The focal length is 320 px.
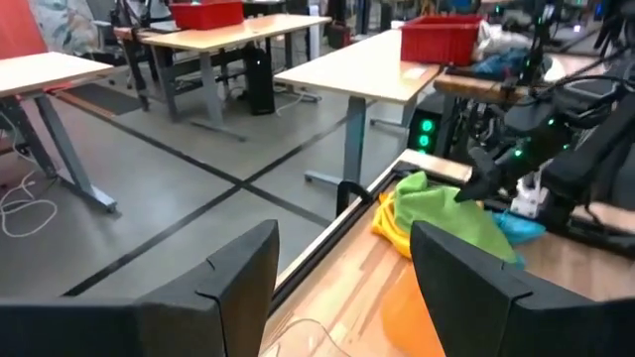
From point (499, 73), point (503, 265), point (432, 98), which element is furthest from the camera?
point (432, 98)

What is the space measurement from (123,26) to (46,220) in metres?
2.25

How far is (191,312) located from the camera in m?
0.05

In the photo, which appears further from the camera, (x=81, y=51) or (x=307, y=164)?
(x=81, y=51)

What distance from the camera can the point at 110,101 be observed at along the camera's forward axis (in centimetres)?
382.7

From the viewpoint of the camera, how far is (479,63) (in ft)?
5.78

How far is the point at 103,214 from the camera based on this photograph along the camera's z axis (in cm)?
209.1

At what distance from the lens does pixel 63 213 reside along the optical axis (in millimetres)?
2101

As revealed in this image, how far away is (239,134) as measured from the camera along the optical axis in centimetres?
308.5

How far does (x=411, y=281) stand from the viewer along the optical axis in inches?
23.10

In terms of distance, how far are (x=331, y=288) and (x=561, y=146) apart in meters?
0.45

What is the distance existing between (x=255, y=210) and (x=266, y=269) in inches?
82.74

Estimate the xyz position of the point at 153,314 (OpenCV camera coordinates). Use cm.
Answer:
(-2.0, 1.6, 3.8)

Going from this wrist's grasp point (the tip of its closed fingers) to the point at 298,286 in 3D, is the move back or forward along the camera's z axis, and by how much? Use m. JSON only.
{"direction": "forward", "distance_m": 0.471}

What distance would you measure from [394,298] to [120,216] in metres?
2.08

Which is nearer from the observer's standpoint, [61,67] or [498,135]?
[498,135]

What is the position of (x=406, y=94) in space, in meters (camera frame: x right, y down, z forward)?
(0.408, -0.406, 1.508)

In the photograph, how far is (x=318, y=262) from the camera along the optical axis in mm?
630

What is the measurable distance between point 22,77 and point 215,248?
1426 millimetres

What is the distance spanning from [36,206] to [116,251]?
86.7 cm

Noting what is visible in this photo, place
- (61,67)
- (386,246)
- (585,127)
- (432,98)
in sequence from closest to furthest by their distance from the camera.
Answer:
(585,127) → (386,246) → (61,67) → (432,98)

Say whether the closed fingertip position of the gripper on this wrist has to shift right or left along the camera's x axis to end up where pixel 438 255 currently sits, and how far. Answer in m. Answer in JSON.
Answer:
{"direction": "right", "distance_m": 0.022}

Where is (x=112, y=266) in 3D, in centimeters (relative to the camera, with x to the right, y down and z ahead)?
(-112.6, 46.4, 173.1)

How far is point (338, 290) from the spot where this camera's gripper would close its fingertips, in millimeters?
498

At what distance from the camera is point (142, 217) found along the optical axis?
2.07 metres

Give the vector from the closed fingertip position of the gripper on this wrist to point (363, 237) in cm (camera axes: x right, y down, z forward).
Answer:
(8.4, 10.2, 57.9)

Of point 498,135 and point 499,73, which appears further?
point 499,73
